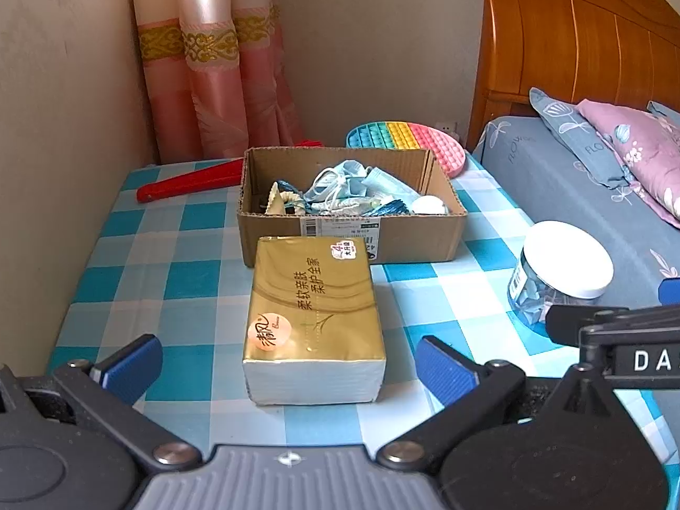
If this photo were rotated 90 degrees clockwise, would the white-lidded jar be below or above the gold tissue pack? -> Below
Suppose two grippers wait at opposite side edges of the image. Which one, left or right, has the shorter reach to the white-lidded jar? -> Right
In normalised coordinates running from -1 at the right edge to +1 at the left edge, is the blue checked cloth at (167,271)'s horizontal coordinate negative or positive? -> Positive
